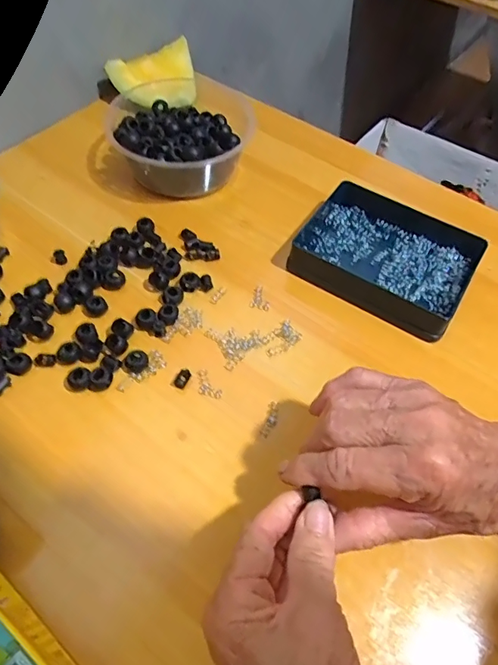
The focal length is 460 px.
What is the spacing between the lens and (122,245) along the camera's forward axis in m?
0.419

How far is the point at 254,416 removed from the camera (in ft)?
1.103

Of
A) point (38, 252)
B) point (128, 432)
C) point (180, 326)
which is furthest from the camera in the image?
point (38, 252)

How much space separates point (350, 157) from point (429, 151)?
55.3 centimetres

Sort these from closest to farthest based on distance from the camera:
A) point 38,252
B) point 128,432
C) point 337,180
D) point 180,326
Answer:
point 128,432 < point 180,326 < point 38,252 < point 337,180

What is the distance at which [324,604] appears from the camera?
0.658 feet

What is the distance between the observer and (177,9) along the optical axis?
1.940 ft

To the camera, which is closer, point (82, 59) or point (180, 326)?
point (180, 326)

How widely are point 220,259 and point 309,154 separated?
18.9 cm

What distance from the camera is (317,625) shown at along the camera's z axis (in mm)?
194

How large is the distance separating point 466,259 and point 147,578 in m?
0.364

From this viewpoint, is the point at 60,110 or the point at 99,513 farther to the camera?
the point at 60,110

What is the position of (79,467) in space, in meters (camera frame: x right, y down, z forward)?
(-0.117, 0.093, 0.314)

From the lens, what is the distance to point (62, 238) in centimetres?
42.8

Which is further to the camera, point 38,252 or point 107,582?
point 38,252

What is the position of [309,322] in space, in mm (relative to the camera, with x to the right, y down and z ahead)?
(52, -9, 388)

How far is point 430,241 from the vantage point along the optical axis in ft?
1.410

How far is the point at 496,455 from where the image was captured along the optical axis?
234mm

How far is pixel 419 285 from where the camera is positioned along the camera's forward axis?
1.325ft

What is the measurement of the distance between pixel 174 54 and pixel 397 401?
51.8 centimetres

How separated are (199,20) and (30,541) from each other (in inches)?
28.46

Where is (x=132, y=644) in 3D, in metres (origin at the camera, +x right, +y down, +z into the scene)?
(-0.066, 0.177, 0.259)

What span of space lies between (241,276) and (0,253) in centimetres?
21.5
